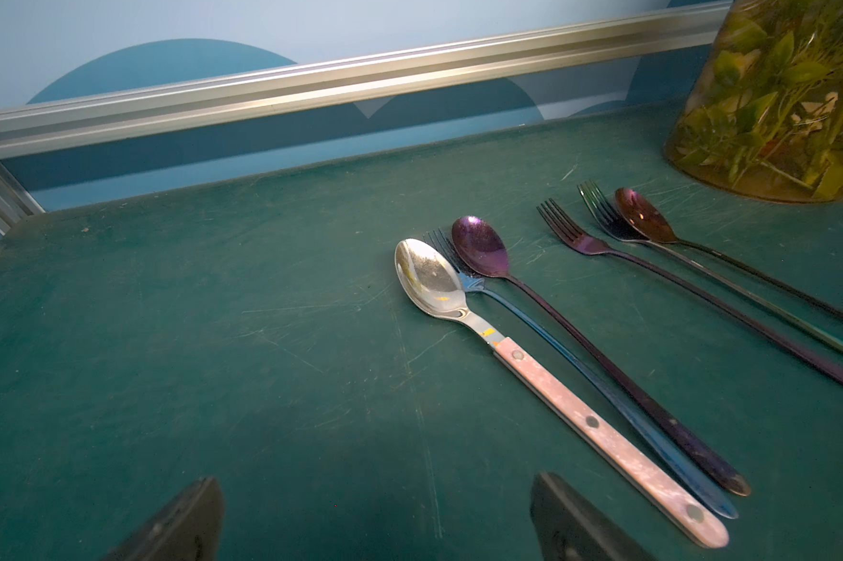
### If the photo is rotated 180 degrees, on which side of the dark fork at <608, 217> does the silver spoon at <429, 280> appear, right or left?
right

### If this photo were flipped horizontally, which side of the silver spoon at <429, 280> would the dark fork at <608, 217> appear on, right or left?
left

